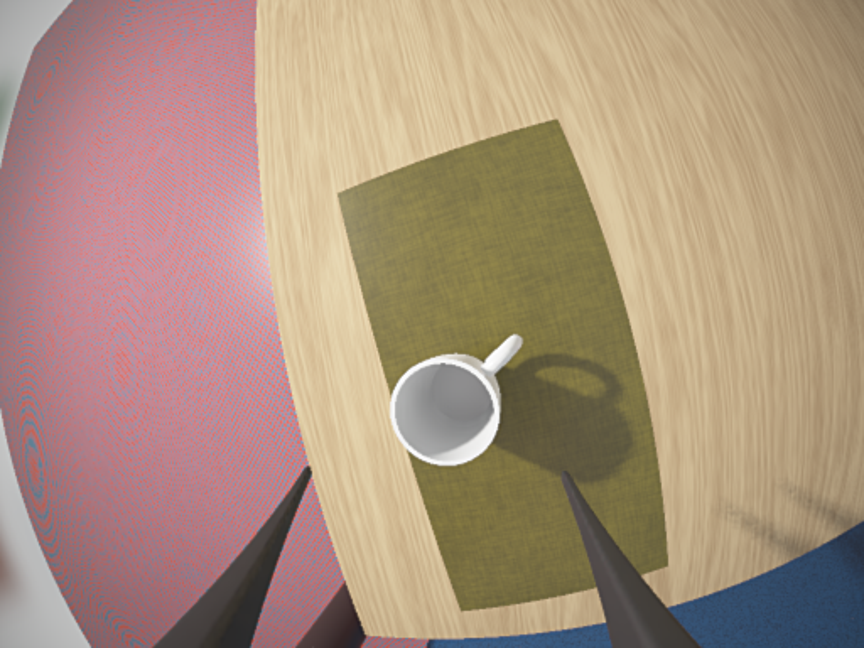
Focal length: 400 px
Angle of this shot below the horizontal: 78°
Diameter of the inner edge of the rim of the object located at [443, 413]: 6.7 cm
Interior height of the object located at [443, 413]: 8.8 cm
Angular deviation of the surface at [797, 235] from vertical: 90°
